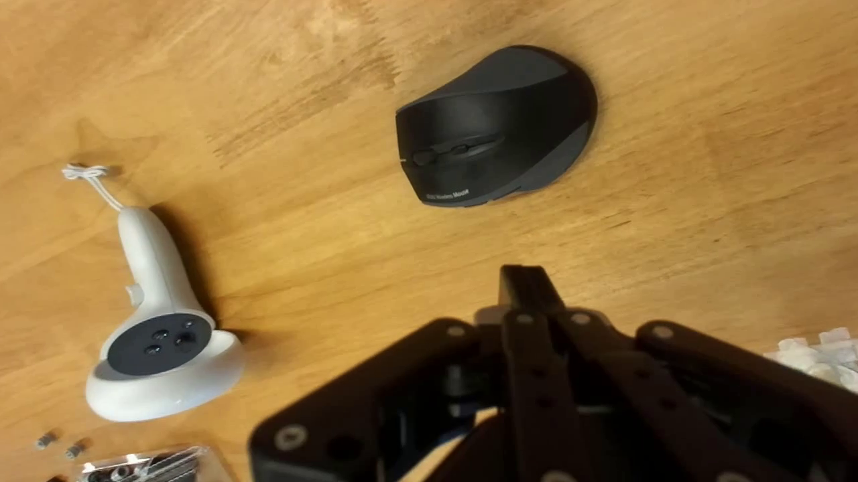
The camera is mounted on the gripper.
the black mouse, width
6.8 cm

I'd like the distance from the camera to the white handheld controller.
32.6 cm

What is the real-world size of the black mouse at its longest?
10.3 cm

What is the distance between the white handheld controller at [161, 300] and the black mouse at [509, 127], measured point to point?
25.3 cm

